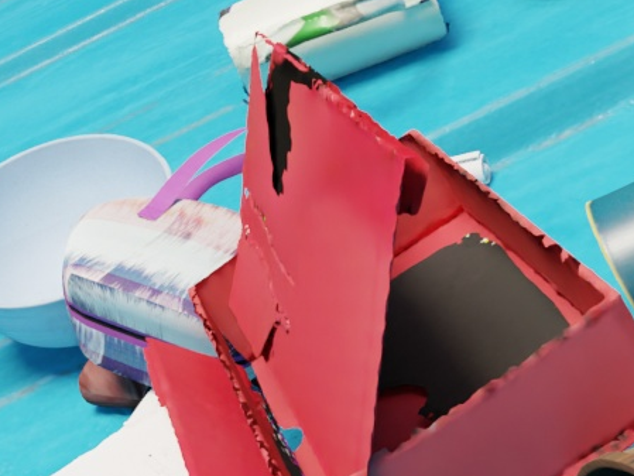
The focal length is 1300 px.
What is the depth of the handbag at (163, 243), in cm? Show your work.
Edge pixels: (200, 148), (147, 387)
True size ≈ 13.1 cm
Size in the image = √((200 - 147)² + (387 - 148)²) = 245 px
Distance = focal length · true size / size in the image = 1300 · 13.1 / 245 = 69.5 cm
